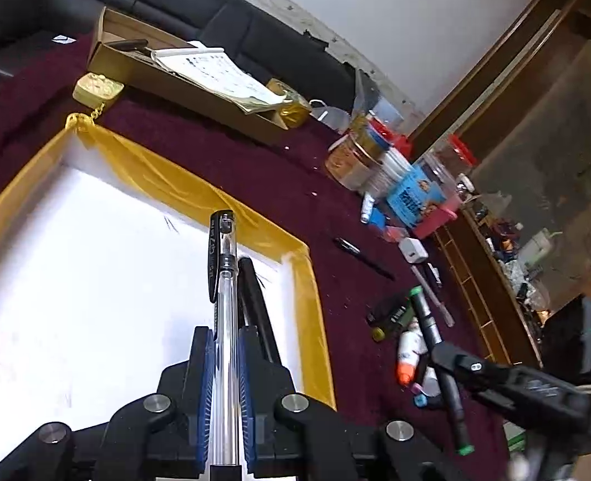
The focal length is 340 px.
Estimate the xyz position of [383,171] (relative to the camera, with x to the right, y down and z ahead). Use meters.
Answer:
(0.176, -0.134, 0.648)

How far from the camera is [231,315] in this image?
118 millimetres

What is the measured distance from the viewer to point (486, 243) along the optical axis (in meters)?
1.249

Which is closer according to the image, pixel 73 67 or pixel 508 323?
pixel 73 67

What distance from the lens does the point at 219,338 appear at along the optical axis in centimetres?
10.9

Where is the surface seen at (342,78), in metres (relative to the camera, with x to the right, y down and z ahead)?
(0.273, -0.818, 1.607)

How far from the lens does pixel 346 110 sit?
1.667m

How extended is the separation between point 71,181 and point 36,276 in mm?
93

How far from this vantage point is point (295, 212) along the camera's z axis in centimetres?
44.2

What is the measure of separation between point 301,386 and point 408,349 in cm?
20.2

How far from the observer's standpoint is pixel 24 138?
0.202 meters

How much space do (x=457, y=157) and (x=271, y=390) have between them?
67.3 cm

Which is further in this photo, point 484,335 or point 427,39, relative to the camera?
point 427,39

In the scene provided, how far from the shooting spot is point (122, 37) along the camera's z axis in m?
0.426

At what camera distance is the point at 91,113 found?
0.284 meters

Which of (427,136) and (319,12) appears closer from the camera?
(319,12)

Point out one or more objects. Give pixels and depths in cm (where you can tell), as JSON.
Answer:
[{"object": "clear gel pen", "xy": [223, 339]}, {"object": "gold-rimmed white tray", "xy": [313, 306], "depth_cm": 27.4}]

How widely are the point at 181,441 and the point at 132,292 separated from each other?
0.515ft
